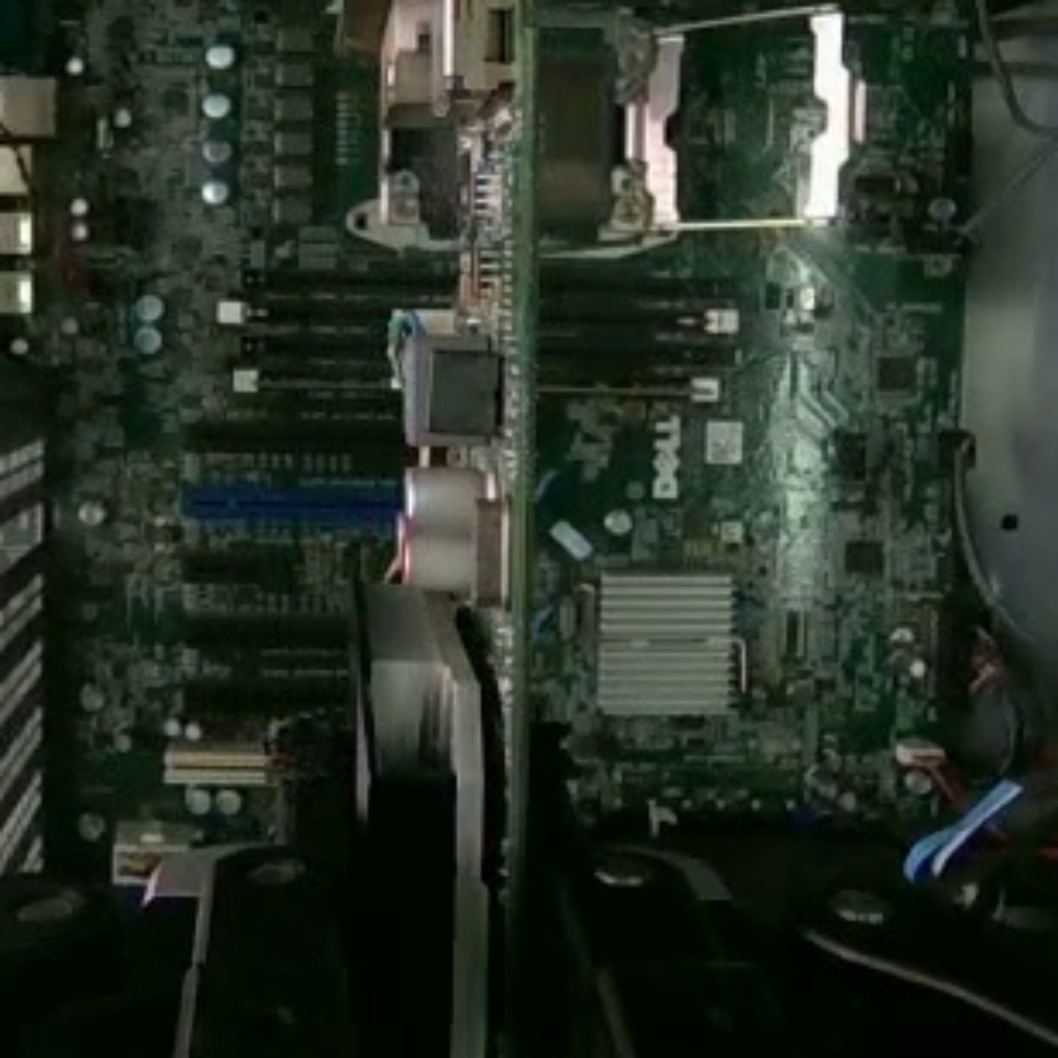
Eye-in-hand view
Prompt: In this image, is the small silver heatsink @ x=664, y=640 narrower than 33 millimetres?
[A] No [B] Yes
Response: A

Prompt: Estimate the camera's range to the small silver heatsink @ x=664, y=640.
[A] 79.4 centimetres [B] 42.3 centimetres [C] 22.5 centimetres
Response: B

